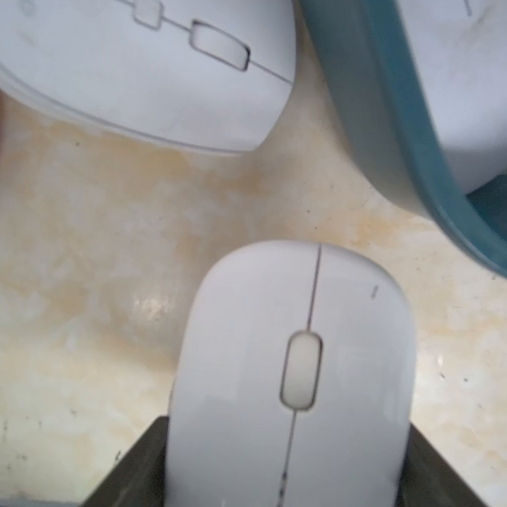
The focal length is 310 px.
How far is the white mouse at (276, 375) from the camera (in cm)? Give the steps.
Physical size ≈ 5.6 cm
Opposite edges: (177, 371), (413, 382)
Size in the image = √((413 − 177)² + (382 − 371)²) = 236 px
Distance = focal length × physical size / size in the image = 310 × 5.6 / 236 = 7.4 cm
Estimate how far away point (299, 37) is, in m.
0.10
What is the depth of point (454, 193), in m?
0.06
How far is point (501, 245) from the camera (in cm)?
6.1
